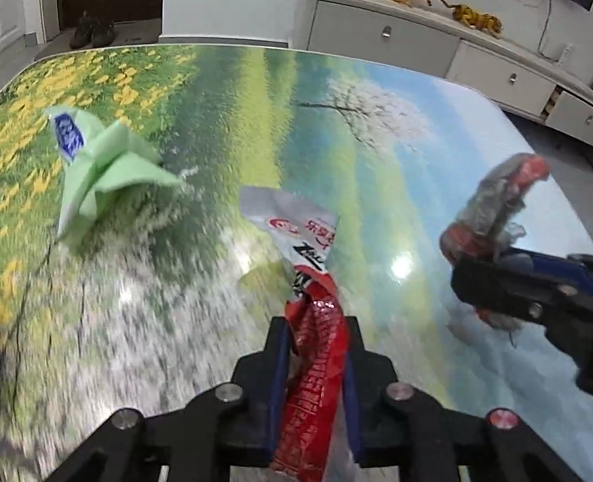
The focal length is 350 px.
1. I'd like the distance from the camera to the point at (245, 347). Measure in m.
0.132
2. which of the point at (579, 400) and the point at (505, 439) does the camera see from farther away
point at (579, 400)
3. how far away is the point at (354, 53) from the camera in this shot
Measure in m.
1.125
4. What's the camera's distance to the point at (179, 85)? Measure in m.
0.256
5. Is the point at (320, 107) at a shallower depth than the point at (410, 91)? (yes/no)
Yes
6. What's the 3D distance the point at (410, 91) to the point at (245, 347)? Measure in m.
0.296
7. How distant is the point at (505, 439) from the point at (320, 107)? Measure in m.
0.253
